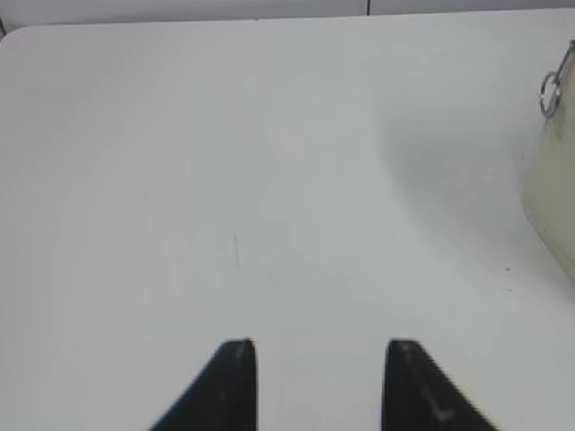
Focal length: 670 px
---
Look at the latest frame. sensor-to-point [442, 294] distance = 45 cm
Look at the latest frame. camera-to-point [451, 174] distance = 53 cm
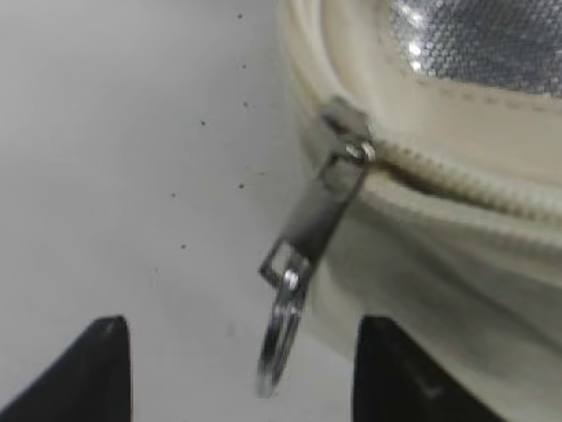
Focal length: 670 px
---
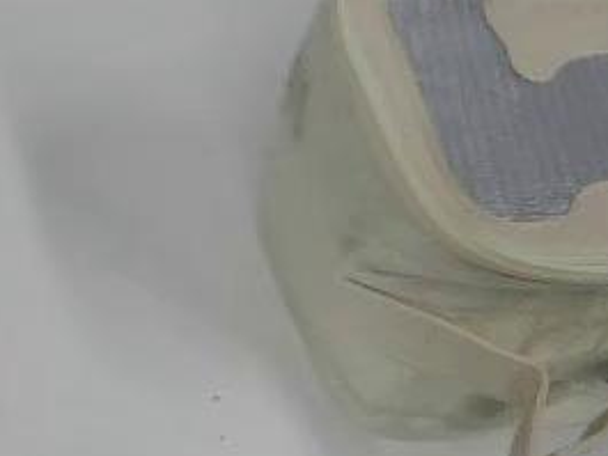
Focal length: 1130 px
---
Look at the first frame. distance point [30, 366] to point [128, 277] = 8 cm
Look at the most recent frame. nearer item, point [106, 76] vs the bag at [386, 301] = The bag at [386, 301]
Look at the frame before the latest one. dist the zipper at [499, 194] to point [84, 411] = 7 cm
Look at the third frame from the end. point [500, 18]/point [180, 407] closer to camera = Point [180, 407]
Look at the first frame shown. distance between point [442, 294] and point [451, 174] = 12 cm
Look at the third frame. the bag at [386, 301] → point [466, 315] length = 3 cm
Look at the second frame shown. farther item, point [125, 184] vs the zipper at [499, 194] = Point [125, 184]
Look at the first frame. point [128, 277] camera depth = 47 cm
